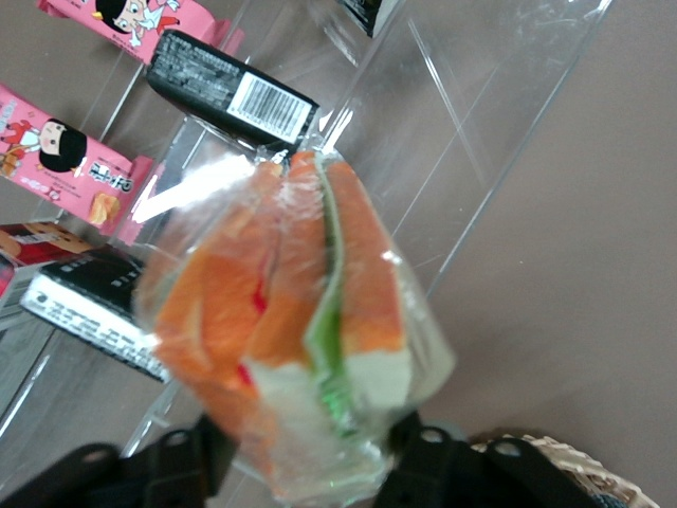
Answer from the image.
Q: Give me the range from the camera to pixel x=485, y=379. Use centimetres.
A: 33.9 centimetres
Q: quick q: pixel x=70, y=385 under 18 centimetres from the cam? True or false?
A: False
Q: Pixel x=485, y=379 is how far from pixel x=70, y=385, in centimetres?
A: 34.1 centimetres
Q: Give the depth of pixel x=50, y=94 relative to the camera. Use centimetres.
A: 31.2 centimetres
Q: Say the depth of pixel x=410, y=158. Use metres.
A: 0.321 metres
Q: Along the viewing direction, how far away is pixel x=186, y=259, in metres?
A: 0.099 metres
